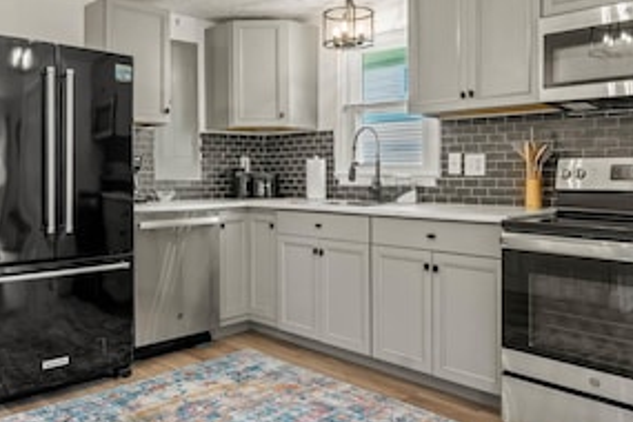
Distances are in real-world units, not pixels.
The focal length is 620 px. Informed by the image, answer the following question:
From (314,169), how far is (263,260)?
2.84ft

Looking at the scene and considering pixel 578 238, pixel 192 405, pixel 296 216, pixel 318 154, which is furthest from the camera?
pixel 318 154

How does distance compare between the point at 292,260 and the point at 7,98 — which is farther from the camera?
the point at 292,260

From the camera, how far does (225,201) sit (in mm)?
4628

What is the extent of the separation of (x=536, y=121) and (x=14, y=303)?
2933mm

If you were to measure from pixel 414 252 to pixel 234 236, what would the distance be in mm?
1398

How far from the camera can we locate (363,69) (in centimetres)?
460

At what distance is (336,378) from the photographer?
351 centimetres

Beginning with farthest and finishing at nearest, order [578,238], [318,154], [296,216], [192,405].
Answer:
1. [318,154]
2. [296,216]
3. [192,405]
4. [578,238]

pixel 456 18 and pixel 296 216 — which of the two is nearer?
pixel 456 18

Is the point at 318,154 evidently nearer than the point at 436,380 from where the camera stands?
No

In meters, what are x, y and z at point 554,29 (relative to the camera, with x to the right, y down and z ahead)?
(1.10, -0.86, 2.98)

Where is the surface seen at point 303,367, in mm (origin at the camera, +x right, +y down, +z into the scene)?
(-96, 909, 3678)

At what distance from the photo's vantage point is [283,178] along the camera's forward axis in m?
5.07

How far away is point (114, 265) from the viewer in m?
3.34

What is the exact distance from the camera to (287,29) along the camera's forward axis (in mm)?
4515

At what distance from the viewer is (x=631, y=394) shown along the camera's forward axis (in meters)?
2.48

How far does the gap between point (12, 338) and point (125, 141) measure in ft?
3.88

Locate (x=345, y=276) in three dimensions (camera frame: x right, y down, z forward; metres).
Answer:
(0.15, 0.38, 3.73)

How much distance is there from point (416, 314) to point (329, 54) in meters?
2.24

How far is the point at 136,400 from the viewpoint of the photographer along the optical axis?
308 centimetres

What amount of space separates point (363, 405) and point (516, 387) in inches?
28.7

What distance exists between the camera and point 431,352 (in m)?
3.30
